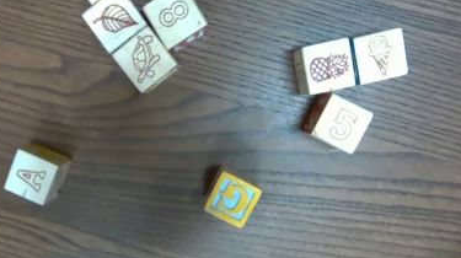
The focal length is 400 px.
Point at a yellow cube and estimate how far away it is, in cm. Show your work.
Location: (235, 194)
Edges: (210, 187), (252, 210)
Span in pixels = √((252 - 210)² + (210 - 187)²) = 48 px
True span ≈ 3.2 cm
Depth = focal length · true span / span in pixels = 400 · 3.2 / 48 = 26.7 cm
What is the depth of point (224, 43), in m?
0.278
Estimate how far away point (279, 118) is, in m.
0.286
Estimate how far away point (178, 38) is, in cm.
24.9
